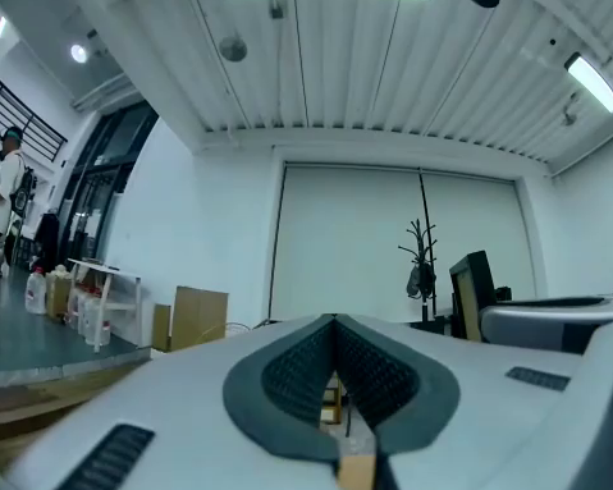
The distance from point [251, 165] to the coat stand @ [419, 264] is 2.12 m.
Point [424, 302] appears at a camera distance of 1.49 m.
Looking through the camera, point [214, 193] is about 2.14 m away.
Ranking point [371, 229] and the coat stand @ [419, 264] by depth, the farther comes out as point [371, 229].
The distance between the camera and point [298, 198] comes out to 2.22 m.
Point [371, 229] and point [298, 198] sit about 0.92 m from each other.
The camera depth at point [320, 117] is 1.94 m.
